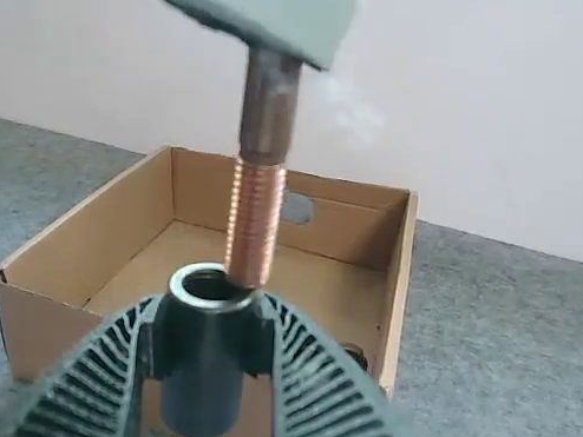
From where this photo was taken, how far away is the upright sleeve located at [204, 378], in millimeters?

115 millimeters

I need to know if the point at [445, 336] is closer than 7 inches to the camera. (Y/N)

N

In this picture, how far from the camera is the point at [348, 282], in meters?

0.367 meters

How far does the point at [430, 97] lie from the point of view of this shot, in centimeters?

41.9 centimeters

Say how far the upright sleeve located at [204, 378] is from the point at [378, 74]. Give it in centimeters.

35.6 centimeters

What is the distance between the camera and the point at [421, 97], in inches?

16.6 inches

